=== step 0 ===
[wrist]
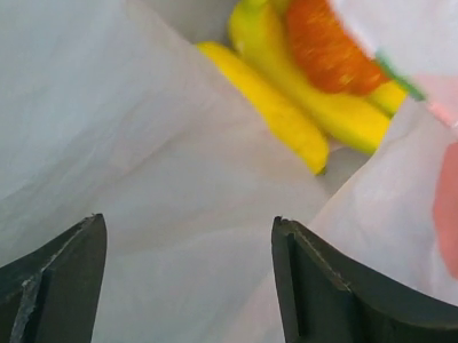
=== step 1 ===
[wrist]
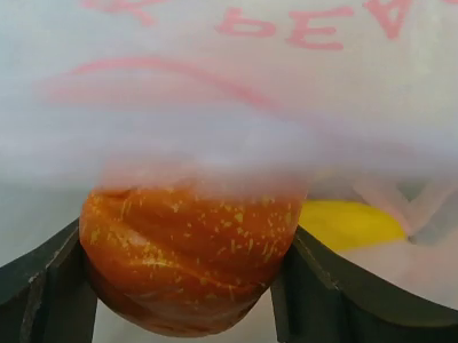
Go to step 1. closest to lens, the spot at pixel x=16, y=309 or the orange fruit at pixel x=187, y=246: the spot at pixel x=16, y=309
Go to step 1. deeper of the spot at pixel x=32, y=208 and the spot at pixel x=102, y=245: the spot at pixel x=32, y=208
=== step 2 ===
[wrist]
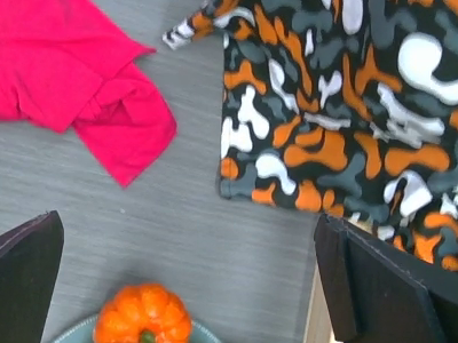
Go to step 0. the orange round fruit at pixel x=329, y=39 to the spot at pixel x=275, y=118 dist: 2.3 inches
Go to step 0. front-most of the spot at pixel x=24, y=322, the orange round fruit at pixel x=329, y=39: the spot at pixel x=24, y=322
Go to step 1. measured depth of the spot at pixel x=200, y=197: 4.0 inches
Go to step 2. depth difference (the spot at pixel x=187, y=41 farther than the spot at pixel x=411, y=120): 4.5 inches
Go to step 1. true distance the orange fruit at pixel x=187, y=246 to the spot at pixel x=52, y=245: 1.5 inches
